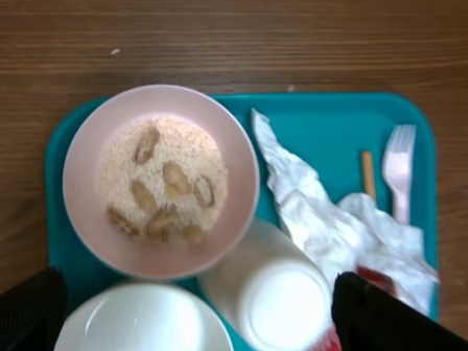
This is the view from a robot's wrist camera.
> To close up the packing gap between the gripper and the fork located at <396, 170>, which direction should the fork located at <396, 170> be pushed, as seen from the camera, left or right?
left
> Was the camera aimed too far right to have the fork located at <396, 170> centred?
no
